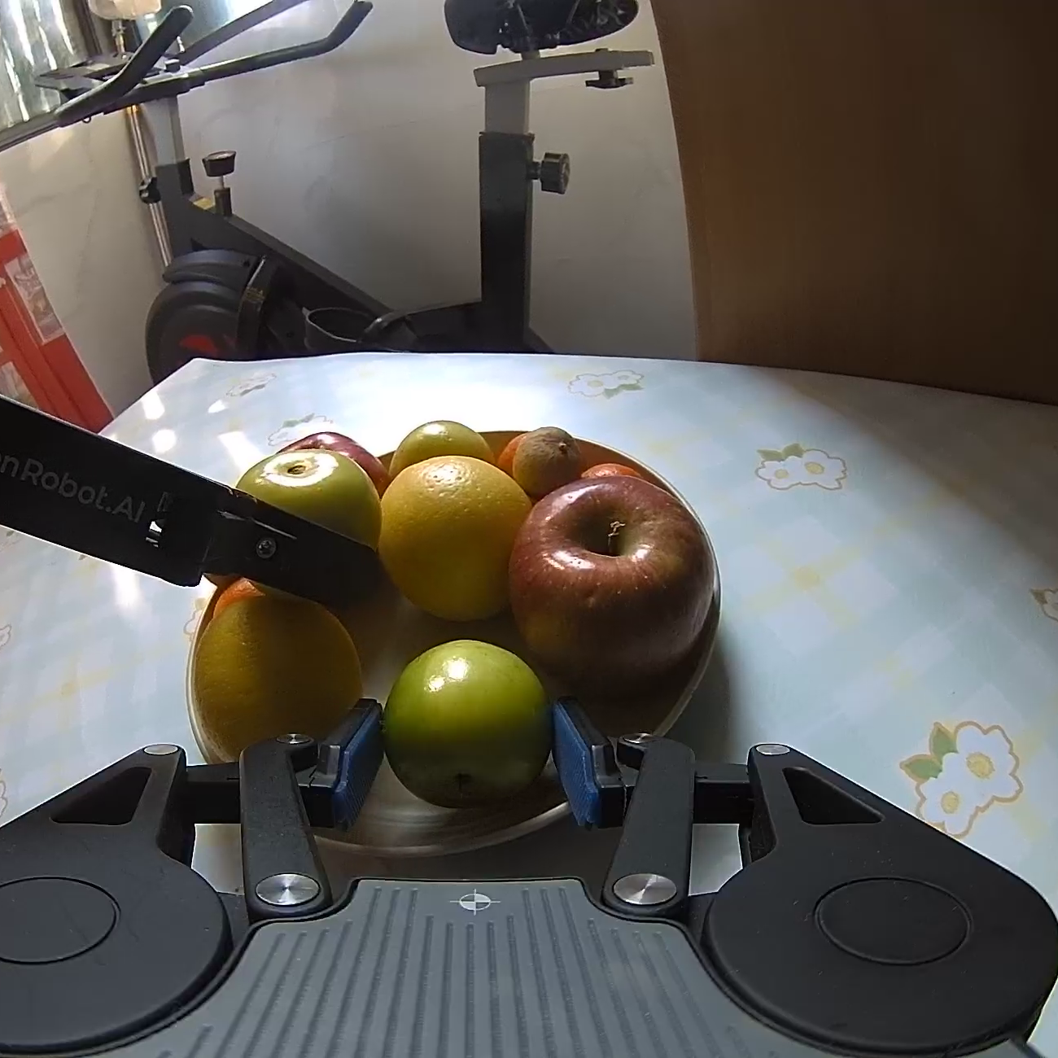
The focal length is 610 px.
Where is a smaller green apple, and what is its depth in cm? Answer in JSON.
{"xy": [468, 717], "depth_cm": 12.4}
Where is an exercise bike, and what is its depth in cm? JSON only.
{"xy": [312, 277], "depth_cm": 83.4}
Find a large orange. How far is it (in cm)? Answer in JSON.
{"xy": [277, 660], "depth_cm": 17.1}
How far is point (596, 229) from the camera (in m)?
0.889
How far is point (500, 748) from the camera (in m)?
0.124
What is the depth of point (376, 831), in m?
0.154
